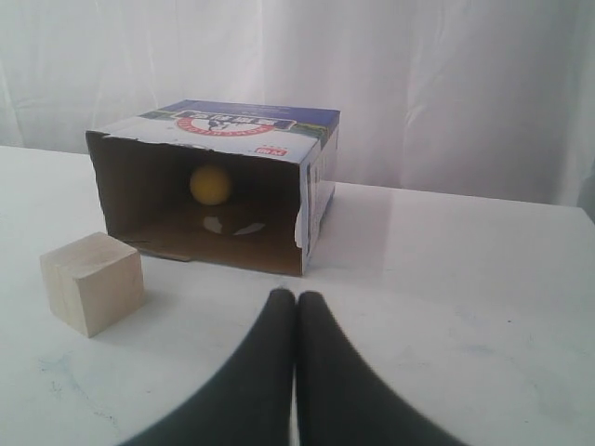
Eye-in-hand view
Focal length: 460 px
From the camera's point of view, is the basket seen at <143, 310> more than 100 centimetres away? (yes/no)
no basket in view

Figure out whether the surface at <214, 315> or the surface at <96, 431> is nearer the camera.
the surface at <96, 431>

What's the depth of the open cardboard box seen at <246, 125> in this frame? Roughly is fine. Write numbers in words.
fifty-six centimetres

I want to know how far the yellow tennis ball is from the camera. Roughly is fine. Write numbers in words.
sixty-six centimetres

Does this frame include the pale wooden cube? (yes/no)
yes

